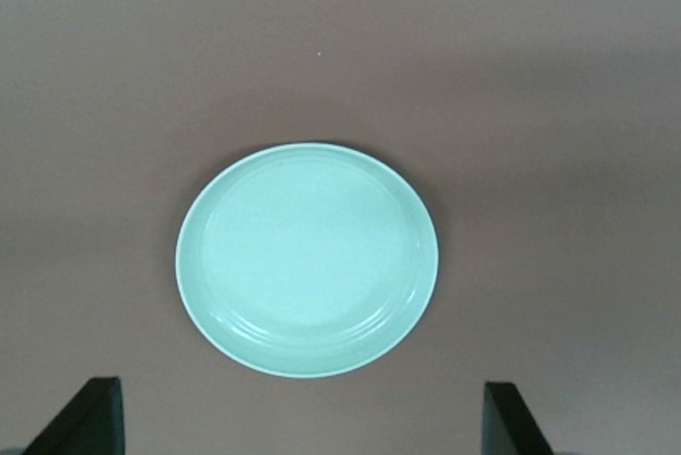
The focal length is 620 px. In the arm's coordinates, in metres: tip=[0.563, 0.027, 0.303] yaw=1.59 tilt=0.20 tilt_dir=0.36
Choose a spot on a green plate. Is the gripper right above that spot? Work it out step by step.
Green plate: pixel (306, 260)
Going straight down, the gripper lands at: (301, 130)
Gap right in the image ~ 0.000 m
Gap up in the image ~ -0.107 m
Image right, in the arm's axes = (cos(yaw), sin(yaw)) = (cos(1.59), sin(1.59)) = (-0.019, 1.000)
Image up, in the arm's axes = (-sin(yaw), cos(yaw)) = (-1.000, -0.019)
Move = gap right * image right + gap up * image up = 0.000 * (-0.019, 1.000) + (-0.107) * (-1.000, -0.019) = (0.107, 0.002) m
New position = tip + move = (0.563, 0.027) + (0.107, 0.002) = (0.670, 0.029) m
Length of the move = sqrt(0.107**2 + 0.002**2) = 0.107 m
Lined up (within 0.02 m)? 0.107 >= 0.02, so no
